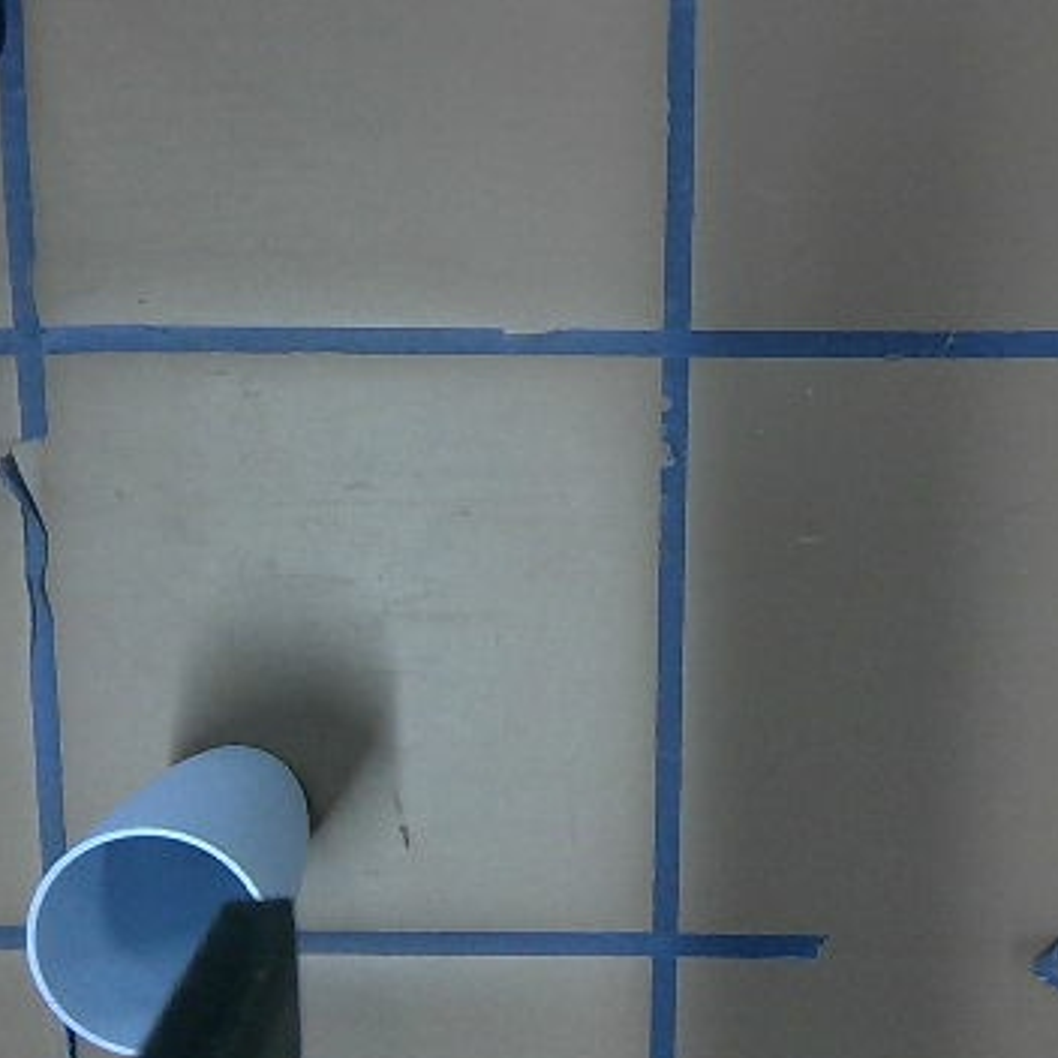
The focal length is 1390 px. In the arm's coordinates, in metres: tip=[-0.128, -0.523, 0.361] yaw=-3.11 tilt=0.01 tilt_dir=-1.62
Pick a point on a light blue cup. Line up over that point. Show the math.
Light blue cup: pixel (124, 909)
Spot straight below the gripper: (643, 489)
Gap right in the image ≈ -0.189 m
Gap up in the image ≈ -0.142 m
Image right, in the arm's axes = (cos(yaw), sin(yaw)) = (cos(-3.11), sin(-3.11)) = (-1.000, -0.032)
Image up, in the arm's axes = (-sin(yaw), cos(yaw)) = (0.032, -1.000)
Move = gap right * image right + gap up * image up = -0.189 * (-1.000, -0.032) + (-0.142) * (0.032, -1.000) = (0.184, 0.148) m
New position = tip + move = (-0.128, -0.523) + (0.184, 0.148) = (0.056, -0.375) m
Distance to move = sqrt(0.184^2 + 0.148^2) = 0.236 m
Lined up before moving (within 0.02 m)? 0.236 >= 0.02, so no
